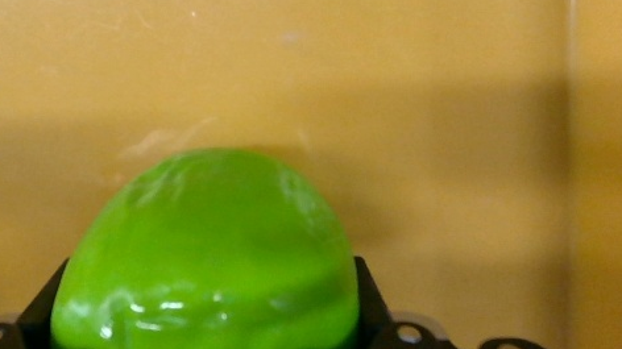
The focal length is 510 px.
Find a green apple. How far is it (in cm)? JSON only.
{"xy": [206, 299], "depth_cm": 10.1}
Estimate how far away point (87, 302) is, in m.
0.105
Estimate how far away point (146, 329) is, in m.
0.100
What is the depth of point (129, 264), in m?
0.106
